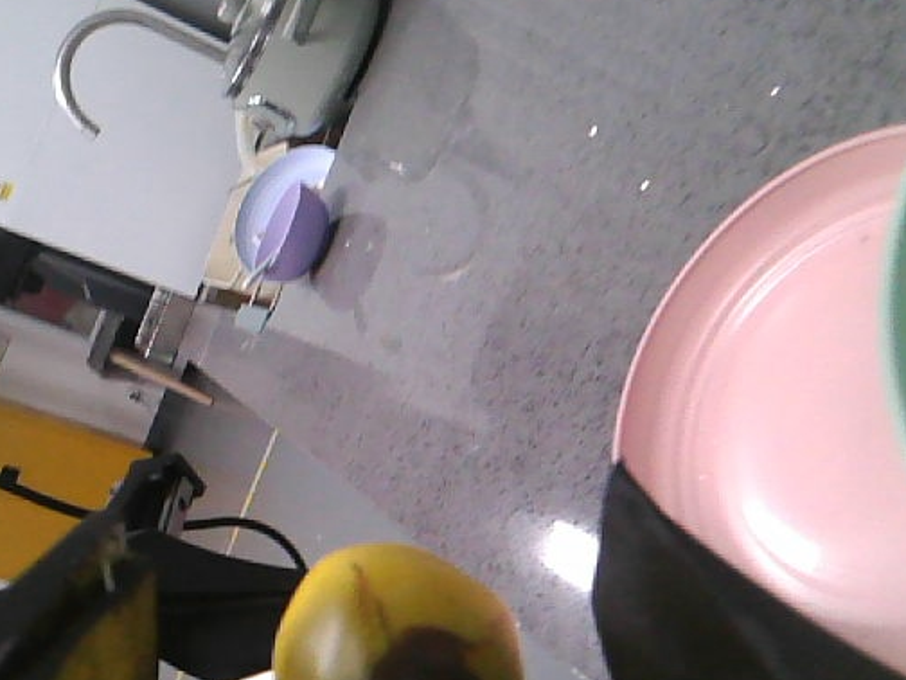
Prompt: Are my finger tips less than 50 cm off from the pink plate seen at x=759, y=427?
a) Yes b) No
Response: a

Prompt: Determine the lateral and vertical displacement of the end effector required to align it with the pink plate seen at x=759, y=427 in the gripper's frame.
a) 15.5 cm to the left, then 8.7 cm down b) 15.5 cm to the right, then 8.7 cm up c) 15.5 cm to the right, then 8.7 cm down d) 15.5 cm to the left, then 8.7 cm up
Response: c

